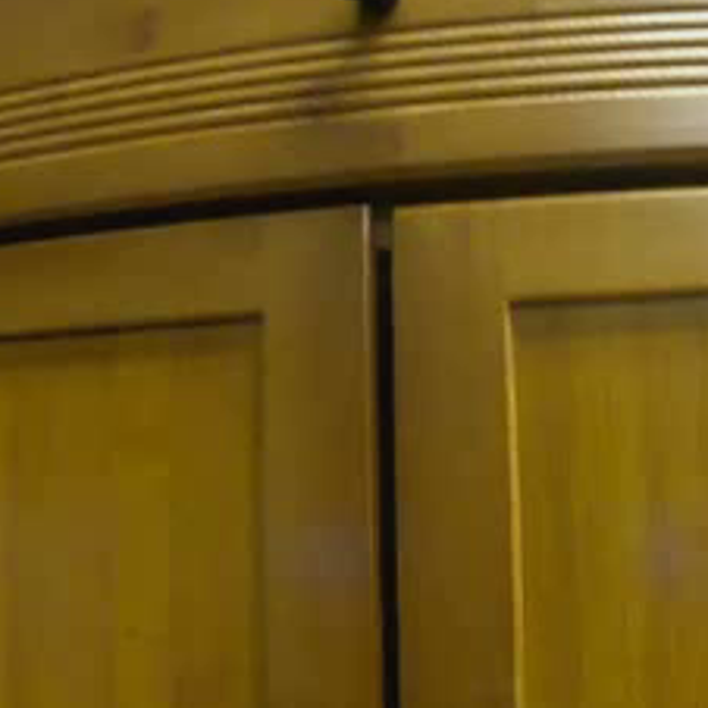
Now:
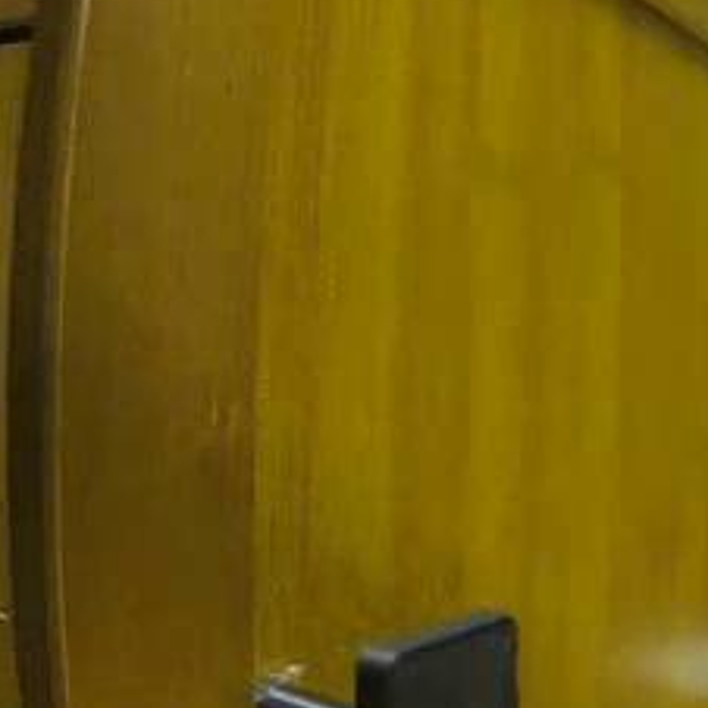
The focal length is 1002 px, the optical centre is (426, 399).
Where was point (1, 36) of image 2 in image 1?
[262, 202]
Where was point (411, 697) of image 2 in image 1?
moved
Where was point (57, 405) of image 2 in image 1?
moved
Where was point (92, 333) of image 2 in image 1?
moved
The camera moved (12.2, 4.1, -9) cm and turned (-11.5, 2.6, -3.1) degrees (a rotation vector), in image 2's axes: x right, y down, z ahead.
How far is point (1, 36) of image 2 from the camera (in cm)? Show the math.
In image 1: (262, 202)
Lens distortion: too large to triangulate
Depth by eye ≈ 37.2 cm
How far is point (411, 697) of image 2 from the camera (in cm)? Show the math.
In image 1: it moved, so can't triangulate
Depth by eye ≈ 11.2 cm
